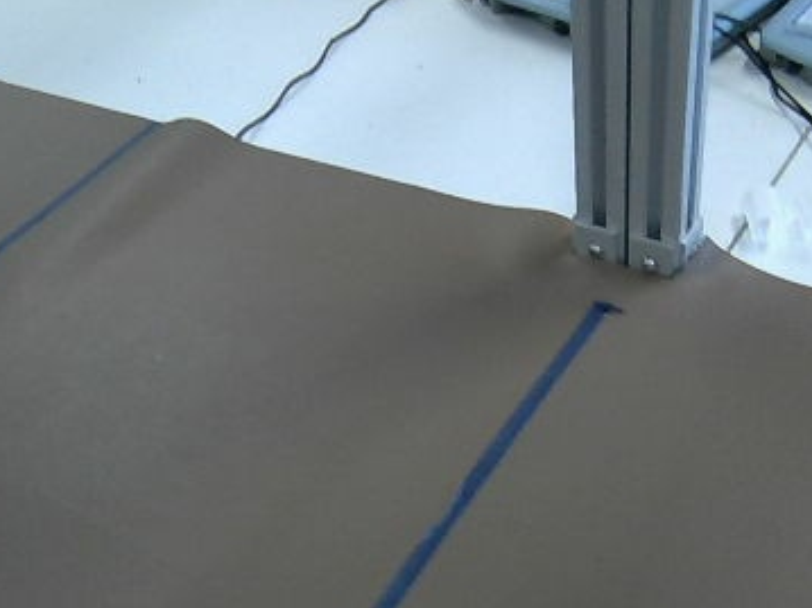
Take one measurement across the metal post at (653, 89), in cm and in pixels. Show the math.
Actual size ≈ 6.3 cm
Opposite edges: (575, 89), (704, 89)
Size in pixels = 704 - 575 = 129 px
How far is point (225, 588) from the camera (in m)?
0.489
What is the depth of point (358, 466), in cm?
52.9
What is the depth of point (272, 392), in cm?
57.6
